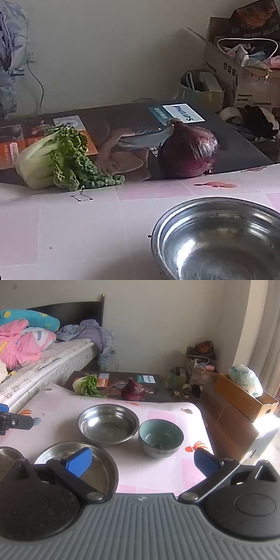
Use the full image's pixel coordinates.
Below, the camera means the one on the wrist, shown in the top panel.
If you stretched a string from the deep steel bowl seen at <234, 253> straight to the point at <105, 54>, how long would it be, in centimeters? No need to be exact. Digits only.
156
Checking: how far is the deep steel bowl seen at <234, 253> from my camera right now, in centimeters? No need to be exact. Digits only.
42
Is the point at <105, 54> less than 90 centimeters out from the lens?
no
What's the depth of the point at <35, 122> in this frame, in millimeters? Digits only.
839
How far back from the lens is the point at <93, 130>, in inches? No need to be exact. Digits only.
32
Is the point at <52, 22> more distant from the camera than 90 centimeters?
yes
